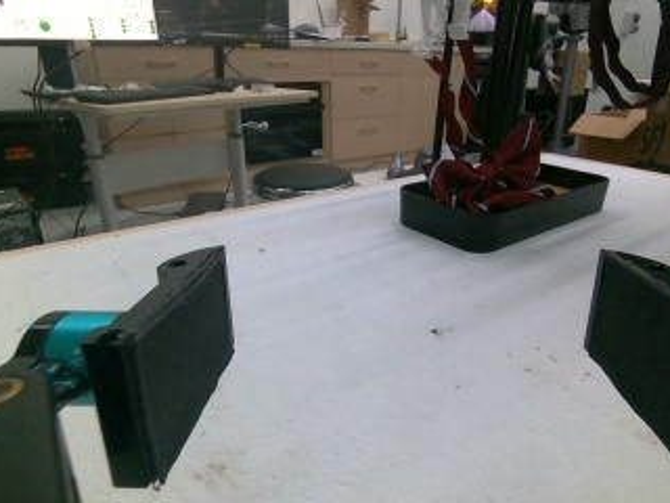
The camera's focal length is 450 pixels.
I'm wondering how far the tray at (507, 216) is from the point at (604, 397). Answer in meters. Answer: 0.16 m
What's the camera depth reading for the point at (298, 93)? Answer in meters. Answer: 1.65 m
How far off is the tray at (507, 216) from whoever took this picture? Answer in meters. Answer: 0.32 m
